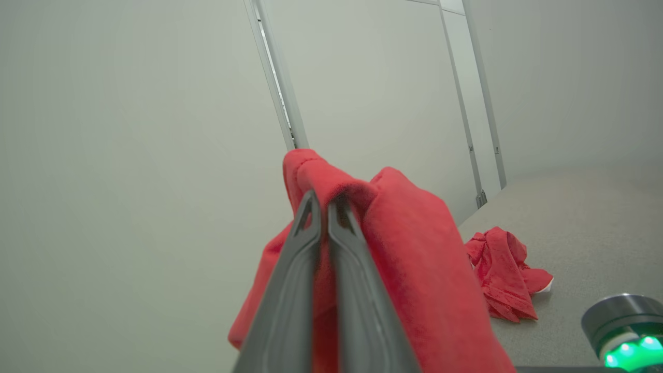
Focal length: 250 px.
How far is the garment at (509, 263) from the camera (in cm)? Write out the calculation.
Physical size ≈ 14.8 cm
Endpoints: (496, 227), (529, 318)
Size in the image = √((529 - 496)² + (318 - 227)²) = 97 px
Depth = focal length · physical size / size in the image = 250 · 14.8 / 97 = 38.1 cm
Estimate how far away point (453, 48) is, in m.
1.22
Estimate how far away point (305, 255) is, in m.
0.07
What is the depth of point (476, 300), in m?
0.09
